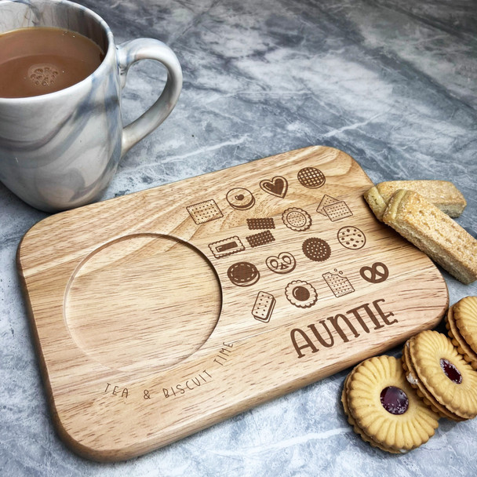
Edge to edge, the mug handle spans 40 mm.
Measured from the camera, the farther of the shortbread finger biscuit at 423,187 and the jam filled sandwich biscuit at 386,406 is the shortbread finger biscuit.
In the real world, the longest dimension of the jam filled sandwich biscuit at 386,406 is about 59 mm.
